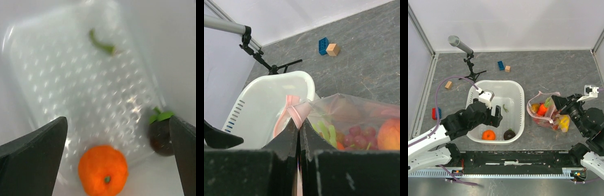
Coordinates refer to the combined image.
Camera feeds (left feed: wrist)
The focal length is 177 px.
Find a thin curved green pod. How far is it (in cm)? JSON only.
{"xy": [101, 45], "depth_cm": 29.5}
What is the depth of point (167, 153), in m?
0.252
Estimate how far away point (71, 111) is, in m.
0.282
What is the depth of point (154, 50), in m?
0.267
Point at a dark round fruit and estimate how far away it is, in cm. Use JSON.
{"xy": [161, 138], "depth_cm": 24.9}
